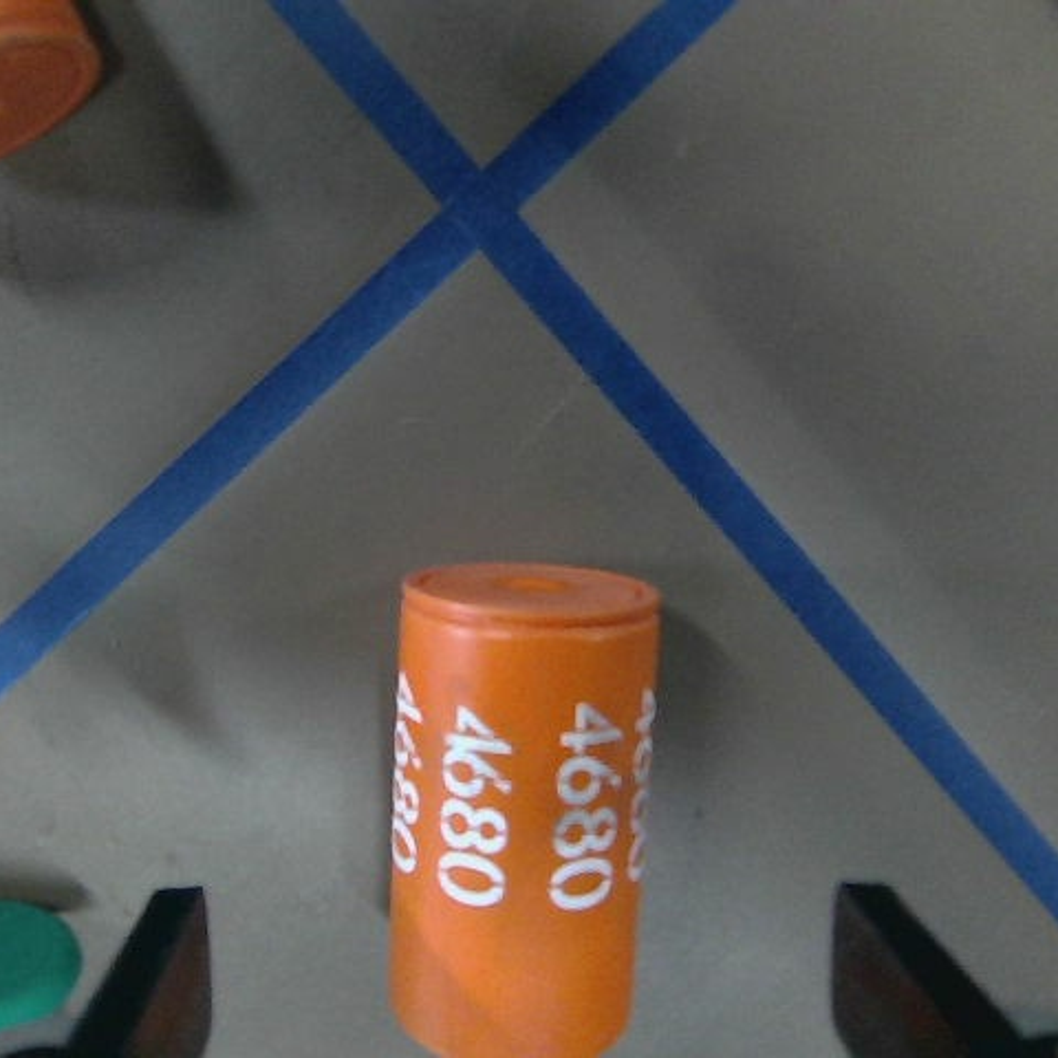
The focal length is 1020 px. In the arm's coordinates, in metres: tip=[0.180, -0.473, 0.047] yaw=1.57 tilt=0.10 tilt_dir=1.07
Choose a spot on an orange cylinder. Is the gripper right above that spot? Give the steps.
Orange cylinder: at (525, 704)
Spot straight below the gripper: (519, 879)
Gap right in the picture ≈ 0.001 m
Gap up in the picture ≈ 0.029 m
Picture right, in the arm's axes = (cos(yaw), sin(yaw)) = (cos(1.57), sin(1.57)) = (0.001, 1.000)
Picture up, in the arm's axes = (-sin(yaw), cos(yaw)) = (-1.000, 0.001)
Move = gap right × picture right + gap up × picture up = 0.001 × (0.001, 1.000) + 0.029 × (-1.000, 0.001) = (-0.029, 0.001) m
New position = tip + move = (0.180, -0.473) + (-0.029, 0.001) = (0.151, -0.472) m
Length of the move = √((-0.029)² + 0.001²) = 0.029 m
Lined up (within 0.02 m)? 0.029 ≥ 0.02, so no
